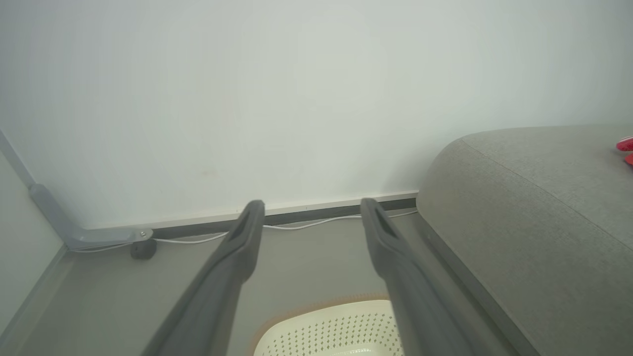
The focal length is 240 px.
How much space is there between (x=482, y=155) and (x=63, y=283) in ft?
3.46

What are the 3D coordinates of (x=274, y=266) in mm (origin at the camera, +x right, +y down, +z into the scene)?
(-121, 208, 649)

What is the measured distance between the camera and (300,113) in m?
0.59

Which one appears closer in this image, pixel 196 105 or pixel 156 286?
pixel 196 105

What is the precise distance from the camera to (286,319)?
385 mm

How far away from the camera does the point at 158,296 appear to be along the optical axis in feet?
1.85

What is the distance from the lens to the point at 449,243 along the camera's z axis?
1.888ft

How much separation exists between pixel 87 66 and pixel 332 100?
0.50m

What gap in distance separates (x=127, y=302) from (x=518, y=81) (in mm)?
1183

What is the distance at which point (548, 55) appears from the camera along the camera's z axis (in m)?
0.63

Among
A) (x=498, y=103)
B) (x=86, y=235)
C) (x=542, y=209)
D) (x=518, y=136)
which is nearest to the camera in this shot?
(x=542, y=209)

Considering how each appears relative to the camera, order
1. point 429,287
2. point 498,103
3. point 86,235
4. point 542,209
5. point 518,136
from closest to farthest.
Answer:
point 429,287 < point 542,209 < point 518,136 < point 86,235 < point 498,103

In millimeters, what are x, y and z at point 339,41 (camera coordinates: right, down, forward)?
(43, -319, 510)

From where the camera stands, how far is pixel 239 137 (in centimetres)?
58.8

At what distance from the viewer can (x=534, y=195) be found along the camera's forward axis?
0.40 metres

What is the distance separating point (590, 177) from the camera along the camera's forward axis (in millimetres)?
380

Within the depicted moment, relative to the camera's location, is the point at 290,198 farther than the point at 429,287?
Yes

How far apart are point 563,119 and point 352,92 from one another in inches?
31.19

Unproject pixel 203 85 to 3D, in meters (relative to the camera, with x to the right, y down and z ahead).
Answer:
(-0.247, -0.222, 0.502)

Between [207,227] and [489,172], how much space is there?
0.74 metres

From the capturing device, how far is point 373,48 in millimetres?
534

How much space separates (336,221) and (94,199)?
678 millimetres

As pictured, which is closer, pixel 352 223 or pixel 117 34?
pixel 117 34
